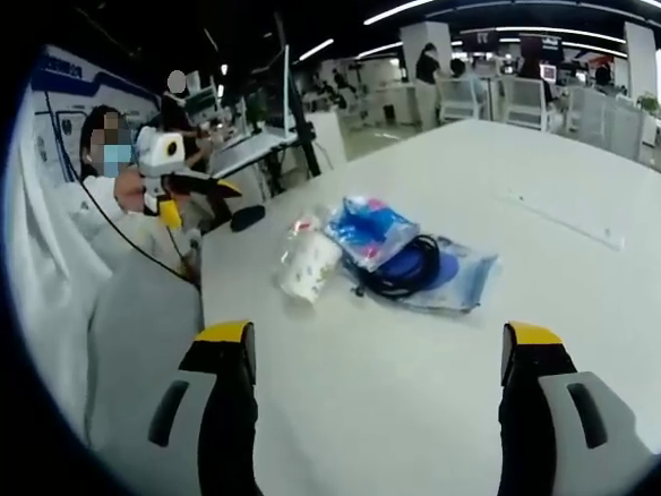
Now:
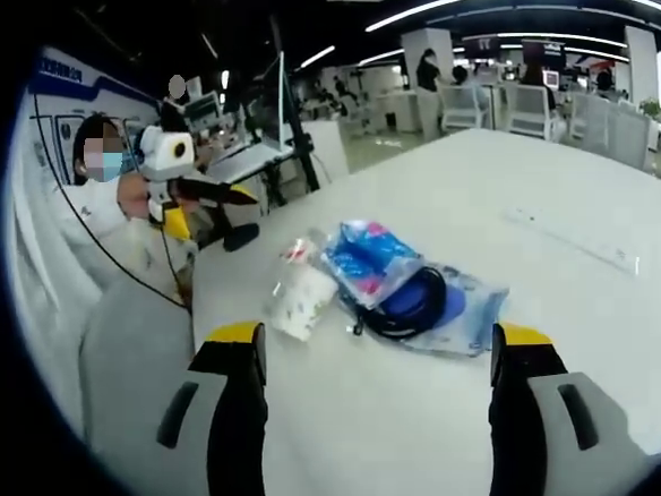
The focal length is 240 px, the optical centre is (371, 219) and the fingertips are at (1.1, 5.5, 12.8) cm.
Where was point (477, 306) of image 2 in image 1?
[468, 270]
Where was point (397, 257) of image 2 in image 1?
[396, 224]
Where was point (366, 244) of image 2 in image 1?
[367, 215]
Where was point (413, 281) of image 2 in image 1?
[410, 248]
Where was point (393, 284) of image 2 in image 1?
[392, 249]
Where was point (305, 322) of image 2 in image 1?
[312, 284]
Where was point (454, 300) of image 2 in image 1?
[447, 265]
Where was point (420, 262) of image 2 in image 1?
[416, 229]
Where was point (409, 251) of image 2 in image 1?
[406, 222]
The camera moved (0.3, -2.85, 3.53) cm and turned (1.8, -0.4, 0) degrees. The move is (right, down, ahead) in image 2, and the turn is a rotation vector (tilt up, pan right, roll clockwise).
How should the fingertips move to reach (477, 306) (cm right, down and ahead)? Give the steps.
Same point in image 1: (468, 270)
Lens distortion: too large to triangulate
Depth by eye: about 25.3 cm
Right of the camera: about 12.5 cm
Down from the camera: about 10.4 cm
From the fingertips = (right, down, depth) - fingertips = (12.5, 10.4, 25.3) - (1.1, 5.5, 12.8) = (11.4, 4.9, 12.5) cm
If I closed now, would that point be between the fingertips? no
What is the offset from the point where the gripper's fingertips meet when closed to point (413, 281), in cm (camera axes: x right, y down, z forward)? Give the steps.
Same point in image 1: (410, 248)
Lens distortion: too large to triangulate
Depth by eye: about 30.0 cm
Right of the camera: about 5.4 cm
Down from the camera: about 8.1 cm
From the fingertips = (right, down, depth) - fingertips = (5.4, 8.1, 30.0) - (1.1, 5.5, 12.8) = (4.3, 2.6, 17.2) cm
If I closed now, would that point be between the fingertips? no
